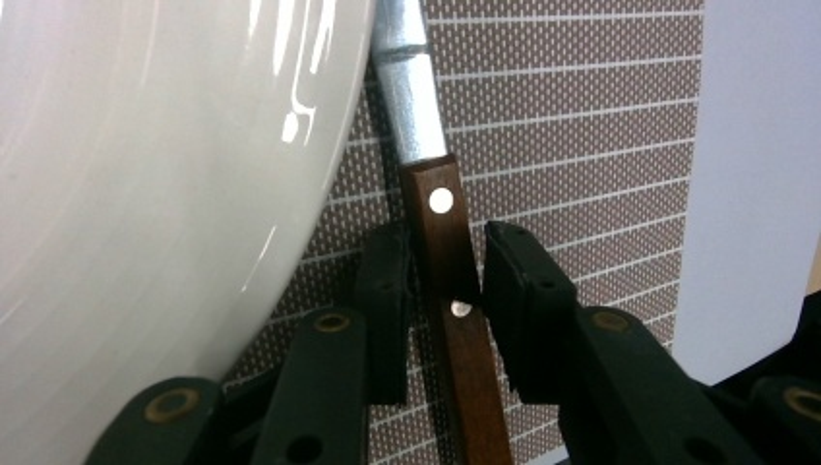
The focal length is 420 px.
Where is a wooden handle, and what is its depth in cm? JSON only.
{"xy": [436, 210], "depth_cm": 8.5}
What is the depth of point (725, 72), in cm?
13.9
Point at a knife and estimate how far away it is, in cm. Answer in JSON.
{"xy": [399, 49], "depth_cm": 7.9}
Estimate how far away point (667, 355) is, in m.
0.063
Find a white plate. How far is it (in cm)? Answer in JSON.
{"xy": [179, 101], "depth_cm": 5.6}
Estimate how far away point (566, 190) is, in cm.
12.4
